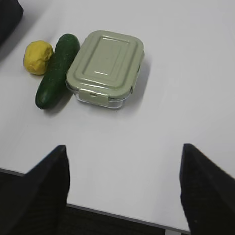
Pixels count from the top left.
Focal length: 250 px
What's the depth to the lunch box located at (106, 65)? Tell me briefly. The lunch box located at (106, 65) lies at roughly 0.386 meters from the camera.
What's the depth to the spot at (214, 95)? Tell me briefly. The spot at (214, 95) lies at roughly 0.430 meters from the camera.
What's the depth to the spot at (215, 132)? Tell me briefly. The spot at (215, 132) lies at roughly 0.390 meters from the camera.
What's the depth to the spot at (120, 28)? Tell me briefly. The spot at (120, 28) lies at roughly 0.526 meters from the camera.
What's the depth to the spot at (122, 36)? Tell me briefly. The spot at (122, 36) lies at roughly 0.425 meters from the camera.
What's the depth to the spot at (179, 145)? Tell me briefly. The spot at (179, 145) lies at roughly 0.377 meters from the camera.
